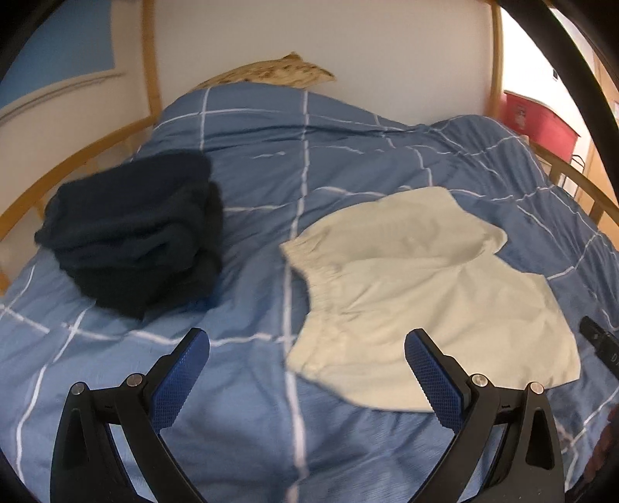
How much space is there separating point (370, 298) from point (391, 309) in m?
0.027

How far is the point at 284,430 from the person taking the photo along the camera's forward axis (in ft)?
0.562

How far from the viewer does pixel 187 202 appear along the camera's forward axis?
0.658ft

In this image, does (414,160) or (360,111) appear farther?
(360,111)

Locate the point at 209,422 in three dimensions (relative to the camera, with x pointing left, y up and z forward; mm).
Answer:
(88, -144, 167)

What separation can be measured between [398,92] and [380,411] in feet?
4.095

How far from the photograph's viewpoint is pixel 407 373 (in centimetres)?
18.6

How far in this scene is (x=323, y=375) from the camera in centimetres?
19.9

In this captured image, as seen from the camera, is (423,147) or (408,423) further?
(423,147)

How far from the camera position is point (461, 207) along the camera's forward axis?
44.9cm

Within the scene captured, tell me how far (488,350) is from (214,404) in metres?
0.283

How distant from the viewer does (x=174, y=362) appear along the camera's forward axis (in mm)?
75

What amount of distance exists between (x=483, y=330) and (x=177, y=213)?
1.144 ft

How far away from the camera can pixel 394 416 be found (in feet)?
0.574

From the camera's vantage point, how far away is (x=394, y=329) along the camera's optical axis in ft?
0.768

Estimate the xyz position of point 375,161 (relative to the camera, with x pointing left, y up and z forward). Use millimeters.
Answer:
(-160, 234, 502)

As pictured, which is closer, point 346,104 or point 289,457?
point 289,457
